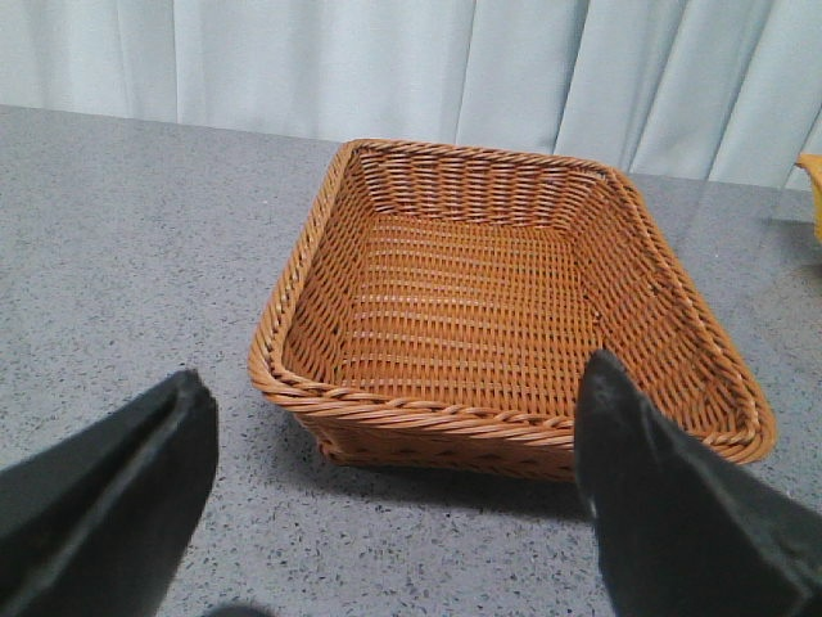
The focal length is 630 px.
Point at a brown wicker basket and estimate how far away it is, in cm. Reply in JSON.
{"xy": [455, 282], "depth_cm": 46.4}
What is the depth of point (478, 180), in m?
0.548
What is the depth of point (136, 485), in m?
0.081
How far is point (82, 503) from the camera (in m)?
0.072
